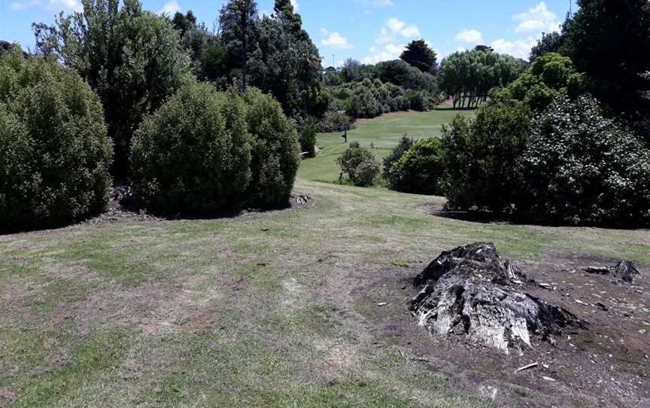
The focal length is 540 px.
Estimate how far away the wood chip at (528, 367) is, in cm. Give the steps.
Edge pixels: (515, 370), (538, 364)
True size ≈ 20.9 cm
Apparent size = √((538 − 515)² + (370 − 364)²) = 24 px
Distance from the camera = focal length × true size / apparent size = 540 × 20.9 / 24 = 470.2 cm
